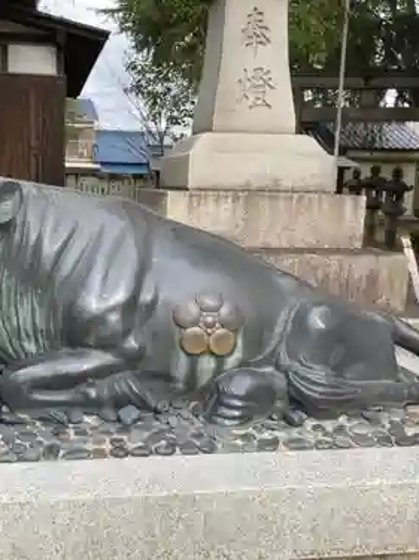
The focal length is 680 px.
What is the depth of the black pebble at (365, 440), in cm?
185.5
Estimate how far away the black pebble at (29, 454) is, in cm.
170.0
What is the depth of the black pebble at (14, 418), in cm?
191.2
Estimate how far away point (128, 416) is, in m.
1.937
